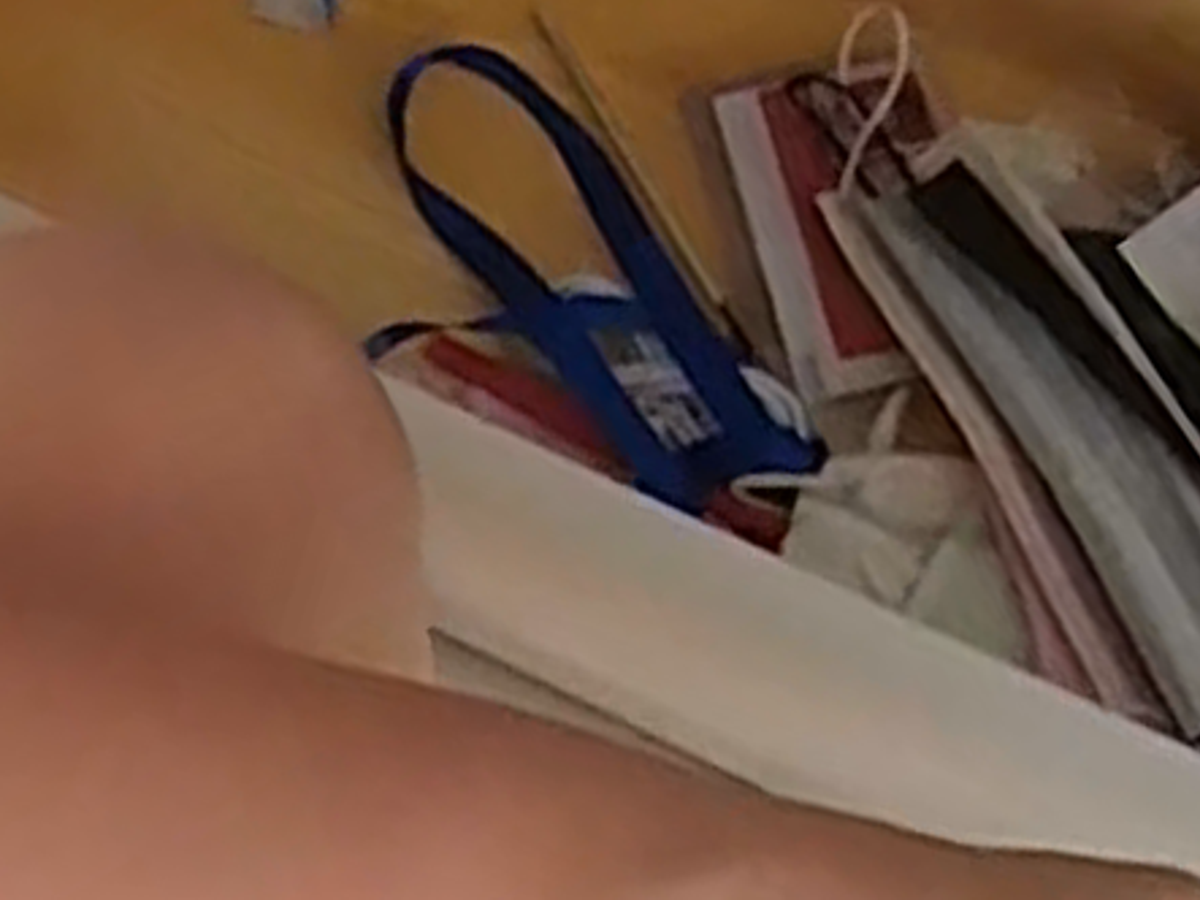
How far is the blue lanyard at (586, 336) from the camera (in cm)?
58.6
